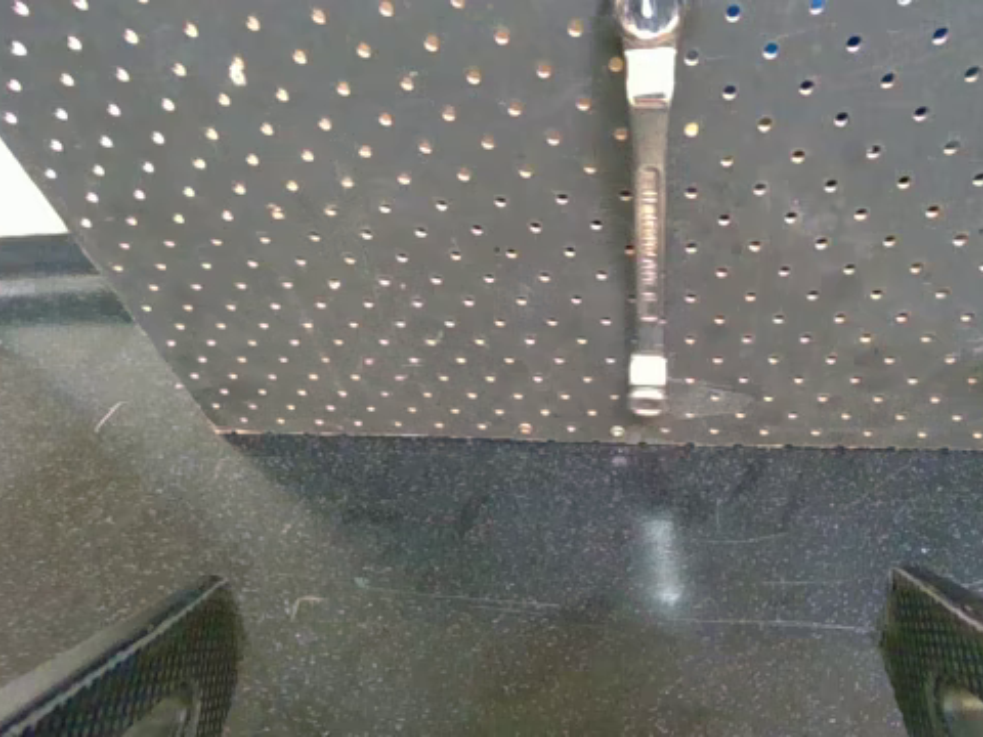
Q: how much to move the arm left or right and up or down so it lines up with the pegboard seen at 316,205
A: 4.6 in to the left; 0.3 in up
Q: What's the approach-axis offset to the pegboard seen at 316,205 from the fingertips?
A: 8.6 in
